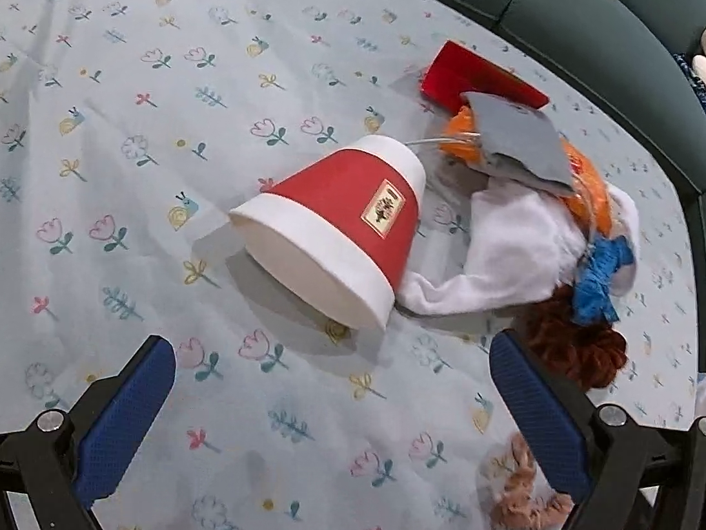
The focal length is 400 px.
The picture puts the red-and-white paper cup at (333, 229) at a depth of 171 mm.
Edge to edge, the red-and-white paper cup at (333, 229) spans 80 mm.
